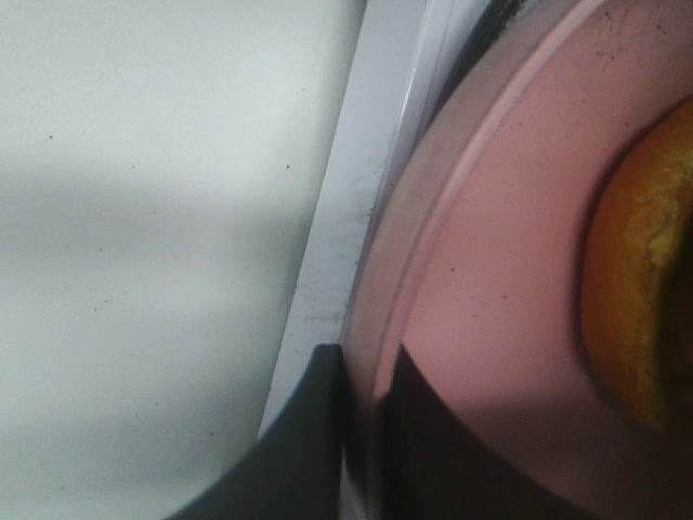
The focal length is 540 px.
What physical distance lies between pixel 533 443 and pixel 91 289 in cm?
13.0

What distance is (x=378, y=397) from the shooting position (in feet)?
0.31

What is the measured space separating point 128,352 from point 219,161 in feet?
0.21

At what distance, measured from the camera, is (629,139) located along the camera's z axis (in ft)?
0.46

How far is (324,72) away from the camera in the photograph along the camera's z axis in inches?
7.02

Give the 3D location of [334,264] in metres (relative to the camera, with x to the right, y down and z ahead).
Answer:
(-0.003, 0.007, 0.153)

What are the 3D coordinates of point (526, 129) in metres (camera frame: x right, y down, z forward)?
(0.041, -0.025, 0.123)

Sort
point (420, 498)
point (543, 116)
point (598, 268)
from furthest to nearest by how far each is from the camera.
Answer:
1. point (598, 268)
2. point (543, 116)
3. point (420, 498)

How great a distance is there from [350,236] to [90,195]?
0.07 metres

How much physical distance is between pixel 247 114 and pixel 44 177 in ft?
0.19

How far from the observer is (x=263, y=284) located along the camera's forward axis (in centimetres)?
18.5

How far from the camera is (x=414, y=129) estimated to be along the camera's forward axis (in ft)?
0.47

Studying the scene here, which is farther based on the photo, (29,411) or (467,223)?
(29,411)

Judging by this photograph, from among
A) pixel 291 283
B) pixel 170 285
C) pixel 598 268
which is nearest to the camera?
pixel 598 268

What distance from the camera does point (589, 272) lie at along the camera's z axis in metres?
0.15

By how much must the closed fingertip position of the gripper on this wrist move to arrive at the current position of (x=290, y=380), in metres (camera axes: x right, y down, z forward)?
(-0.022, 0.003, 0.047)

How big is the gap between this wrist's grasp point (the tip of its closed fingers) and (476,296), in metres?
0.04

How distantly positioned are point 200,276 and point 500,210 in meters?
0.10

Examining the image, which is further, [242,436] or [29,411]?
[242,436]

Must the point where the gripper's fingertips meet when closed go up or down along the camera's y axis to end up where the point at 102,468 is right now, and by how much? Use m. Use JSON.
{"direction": "down", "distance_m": 0.031}

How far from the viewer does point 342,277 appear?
14.9 cm

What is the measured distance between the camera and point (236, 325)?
18.3cm

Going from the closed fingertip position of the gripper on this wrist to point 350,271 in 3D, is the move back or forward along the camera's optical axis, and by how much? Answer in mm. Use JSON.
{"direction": "forward", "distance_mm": 31}

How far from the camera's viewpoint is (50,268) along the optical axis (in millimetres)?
148

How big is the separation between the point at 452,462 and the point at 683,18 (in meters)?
0.11

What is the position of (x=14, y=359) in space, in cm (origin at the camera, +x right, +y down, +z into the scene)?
(-9.0, 3.2, 14.8)

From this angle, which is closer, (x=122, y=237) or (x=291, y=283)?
(x=122, y=237)
